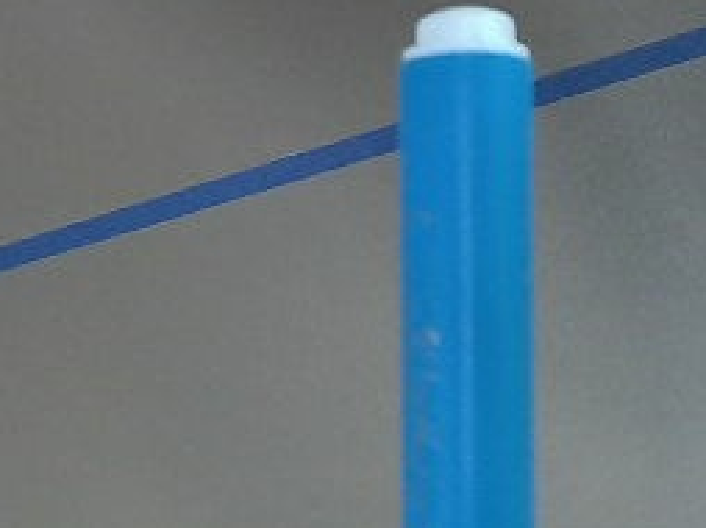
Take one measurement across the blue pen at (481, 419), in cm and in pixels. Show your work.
True size: about 1.3 cm
Opposite edges: (404, 420), (532, 419)
Size in the image = sqrt((532 - 404)^2 + (420 - 419)^2) = 128 px
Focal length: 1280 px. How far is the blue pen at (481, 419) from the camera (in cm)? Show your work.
Depth = focal length * true size / size in the image = 1280 * 1.3 / 128 = 13.0 cm
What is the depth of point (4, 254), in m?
0.43
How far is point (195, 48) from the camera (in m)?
0.38
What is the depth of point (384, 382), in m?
0.47
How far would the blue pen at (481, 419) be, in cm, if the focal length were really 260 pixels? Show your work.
Depth = focal length * true size / size in the image = 260 * 1.3 / 128 = 2.6 cm
